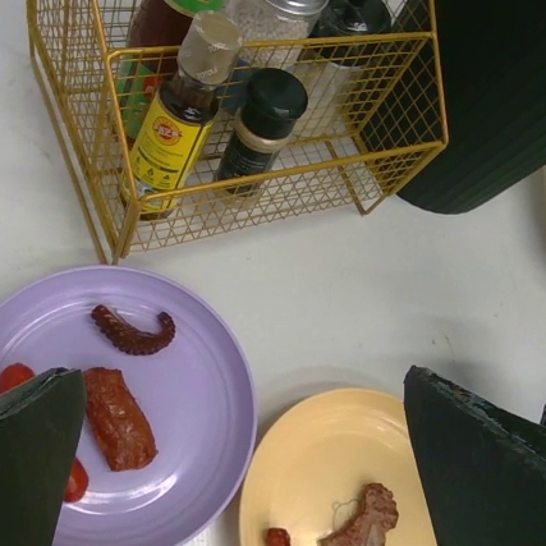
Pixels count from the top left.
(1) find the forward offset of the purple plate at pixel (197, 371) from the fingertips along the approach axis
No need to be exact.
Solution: About 15 cm along the axis.
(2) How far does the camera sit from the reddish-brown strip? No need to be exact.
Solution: Approximately 37 cm.
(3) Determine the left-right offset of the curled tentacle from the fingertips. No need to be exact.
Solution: Something like 8 cm to the left.
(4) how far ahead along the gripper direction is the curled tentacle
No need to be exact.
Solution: It's 16 cm.
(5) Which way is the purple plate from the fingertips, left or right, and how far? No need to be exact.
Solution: Looks like 4 cm to the left.
